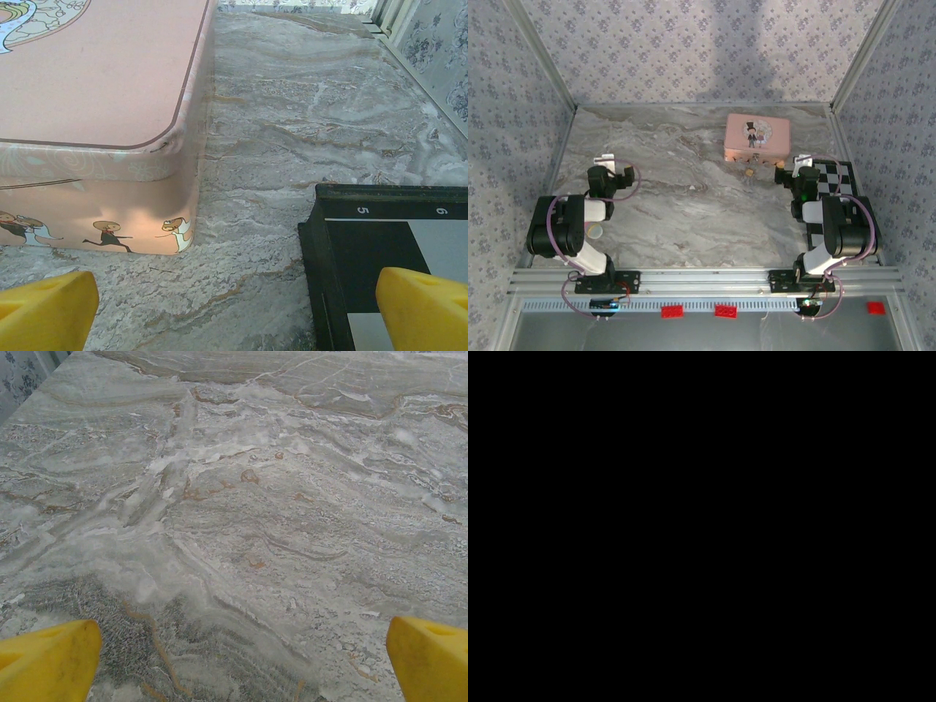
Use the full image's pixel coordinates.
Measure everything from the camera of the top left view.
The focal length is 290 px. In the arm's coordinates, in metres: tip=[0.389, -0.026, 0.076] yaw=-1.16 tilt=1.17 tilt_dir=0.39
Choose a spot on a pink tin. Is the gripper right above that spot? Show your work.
Pink tin: at (96, 81)
Going straight down, the gripper lands at: (231, 326)
Gap right in the picture ≈ -0.058 m
Gap up in the picture ≈ 0.068 m
Picture right, in the arm's axes = (cos(yaw), sin(yaw)) = (cos(-1.16), sin(-1.16)) = (0.399, -0.917)
Picture up, in the arm's axes = (-sin(yaw), cos(yaw)) = (0.917, 0.399)
Move = gap right × picture right + gap up × picture up = -0.058 × (0.399, -0.917) + 0.068 × (0.917, 0.399) = (0.039, 0.080) m
New position = tip + move = (0.389, -0.026) + (0.039, 0.080) = (0.428, 0.054) m
Distance to move = √(0.039² + 0.080²) = 0.089 m
Lined up (within 0.02 m)? 0.089 ≥ 0.02, so no
